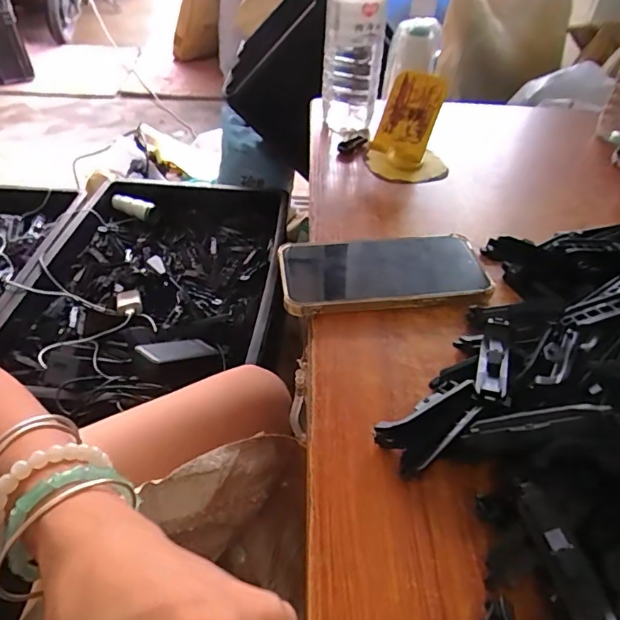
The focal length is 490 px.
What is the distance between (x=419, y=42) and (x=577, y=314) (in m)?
0.42

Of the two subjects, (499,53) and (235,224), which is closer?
(235,224)

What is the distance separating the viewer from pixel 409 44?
588 mm

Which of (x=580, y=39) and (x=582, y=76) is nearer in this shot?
(x=582, y=76)

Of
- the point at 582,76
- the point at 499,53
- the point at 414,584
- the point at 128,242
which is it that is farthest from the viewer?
the point at 499,53

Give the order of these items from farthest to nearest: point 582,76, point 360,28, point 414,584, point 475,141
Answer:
point 582,76 → point 475,141 → point 360,28 → point 414,584

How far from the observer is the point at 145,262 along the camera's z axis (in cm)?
94.0

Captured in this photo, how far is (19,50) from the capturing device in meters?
2.29

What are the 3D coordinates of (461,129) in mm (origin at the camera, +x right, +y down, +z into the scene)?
(234, -281, 763)

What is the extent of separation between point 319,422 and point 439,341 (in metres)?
0.12

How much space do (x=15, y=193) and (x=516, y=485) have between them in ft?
3.74

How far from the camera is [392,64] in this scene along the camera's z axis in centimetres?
61.4

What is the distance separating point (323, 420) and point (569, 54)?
153.6 cm

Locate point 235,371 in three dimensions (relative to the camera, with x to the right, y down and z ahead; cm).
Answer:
(-7.2, 6.0, 47.6)

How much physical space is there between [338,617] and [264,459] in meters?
0.13

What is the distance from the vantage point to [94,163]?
1320 mm

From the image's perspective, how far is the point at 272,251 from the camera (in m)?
1.00

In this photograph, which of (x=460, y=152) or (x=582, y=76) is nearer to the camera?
(x=460, y=152)

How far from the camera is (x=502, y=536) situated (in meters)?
0.25

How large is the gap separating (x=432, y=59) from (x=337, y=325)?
0.42m

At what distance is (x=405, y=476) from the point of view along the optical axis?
0.925ft

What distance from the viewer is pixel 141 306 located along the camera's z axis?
86.4cm

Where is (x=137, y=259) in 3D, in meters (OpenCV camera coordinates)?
(-0.337, -0.099, 0.962)
